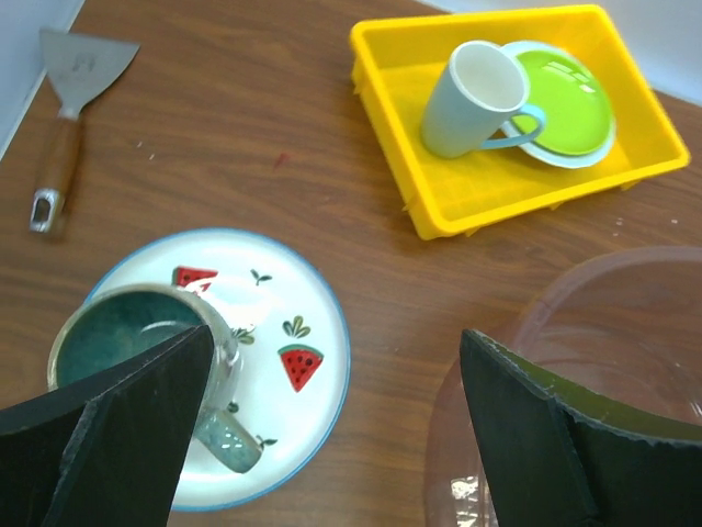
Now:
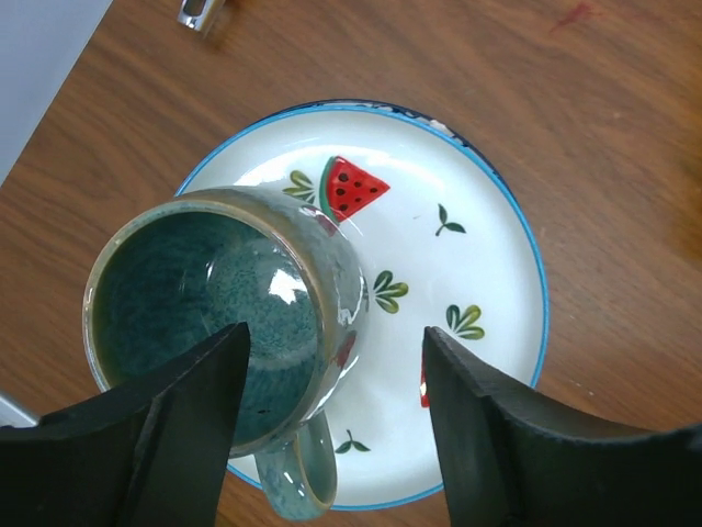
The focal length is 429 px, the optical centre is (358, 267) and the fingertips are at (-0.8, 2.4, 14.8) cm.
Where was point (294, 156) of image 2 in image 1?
[148, 276]
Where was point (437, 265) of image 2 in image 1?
[265, 302]
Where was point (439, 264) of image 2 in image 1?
[266, 301]
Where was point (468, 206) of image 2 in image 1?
[268, 263]
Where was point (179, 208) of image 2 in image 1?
[103, 297]
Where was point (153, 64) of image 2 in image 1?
[10, 265]
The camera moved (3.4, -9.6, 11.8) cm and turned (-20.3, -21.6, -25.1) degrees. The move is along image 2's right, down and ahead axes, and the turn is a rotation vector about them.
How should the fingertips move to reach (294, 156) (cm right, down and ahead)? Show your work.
Same point in image 1: (148, 276)
Lens distortion: small
Without the rotation = (148, 276) rotated by (20.3, 21.6, 25.1) degrees = (360, 72)
Parallax in y = 72 − 156 = -84 px
Pixels from centre = 72 − 267 = -195 px
Depth = (focal length × move down − pixels from centre × move ahead) / parallax = (429 × (-9.6) − (-195) × 11.8) / (-84) = (-4118.4 − (-2301)) / (-84) = -1817.4 / (-84) = 21.6 cm
Right of the camera = (x − centre x) × depth / focal length = (294 − 358) × 21.6 / 429 = -3.2 cm
Down from the camera = (y − centre y) × depth / focal length = (156 − 267) × 21.6 / 429 = -5.6 cm
From the fingertips = (right, down, depth) − fingertips = (-3.2, -5.6, 21.6) − (-0.8, 2.4, 14.8) = (-2.4, -8.0, 6.8) cm
Between the fingers? no
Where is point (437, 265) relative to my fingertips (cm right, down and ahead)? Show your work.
Same point in image 1: (265, 302)
Lens distortion: small
Without the rotation = (265, 302) rotated by (20.3, 21.6, 25.1) degrees = (453, 142)
Parallax in y = 142 − 265 = -123 px
Pixels from centre = 142 − 267 = -125 px
Depth = (focal length × move down − pixels from centre × move ahead) / parallax = (429 × (-9.6) − (-125) × 11.8) / (-123) = (-4118.4 − (-1475)) / (-123) = -2643.4 / (-123) = 21.5 cm
Right of the camera = (x − centre x) × depth / focal length = (437 − 358) × 21.5 / 429 = 4.0 cm
Down from the camera = (y − centre y) × depth / focal length = (265 − 267) × 21.5 / 429 = -0.1 cm
From the fingertips = (right, down, depth) − fingertips = (4.0, -0.1, 21.5) − (-0.8, 2.4, 14.8) = (4.8, -2.5, 6.7) cm
Between the fingers? no
